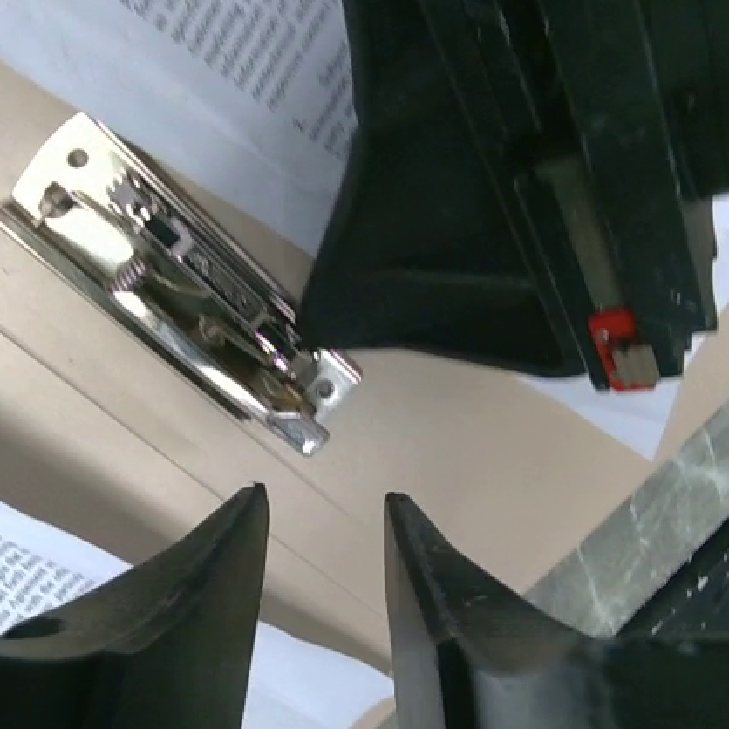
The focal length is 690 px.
From the hand's current position, the metal clip at column 95, row 208 is to the left.
In the gripper's forward direction, the gap from the tips to the metal clip at column 95, row 208 measures 6 cm.
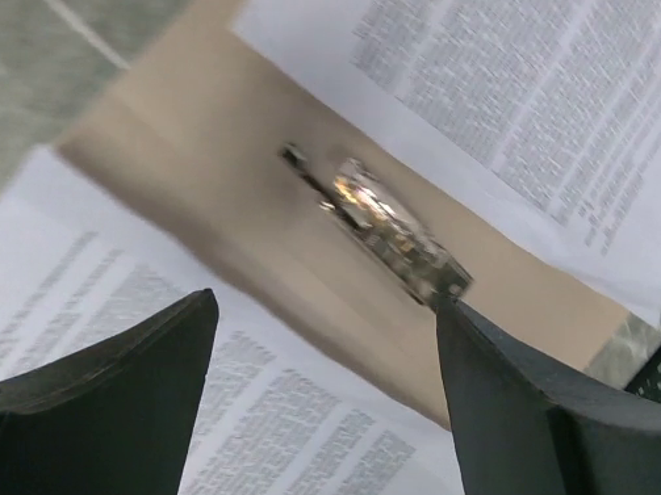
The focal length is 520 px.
From the hand's current position, the metal clip at column 373, row 215 is to the right.
In the gripper's forward direction, the gap from the tips to the metal clip at column 373, row 215 measures 10 cm.
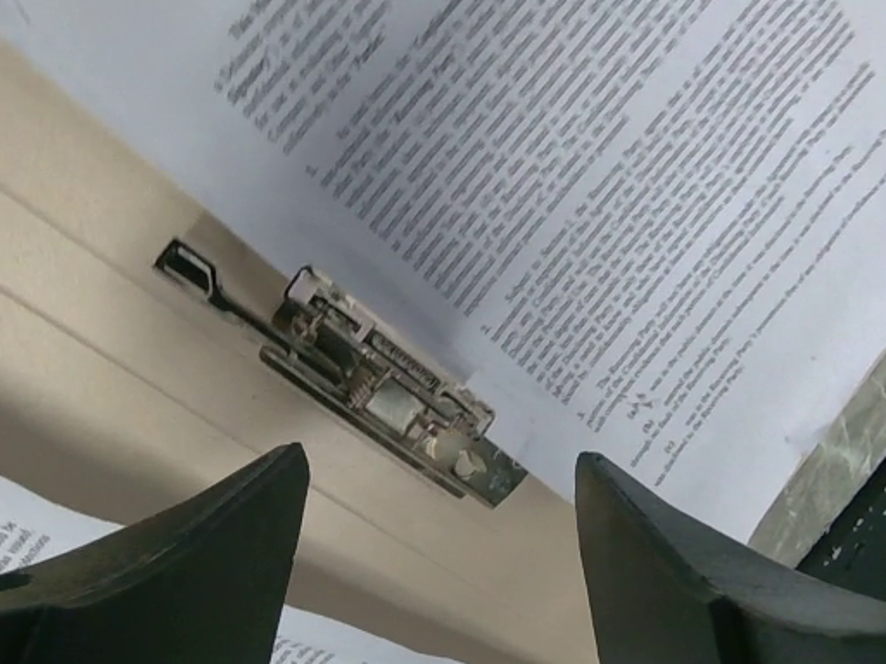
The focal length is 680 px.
From the hand's current position, the sheet at column 660, row 197 is to the right.
In the gripper's forward direction, the gap from the tips to the sheet at column 660, row 197 measures 11 cm.
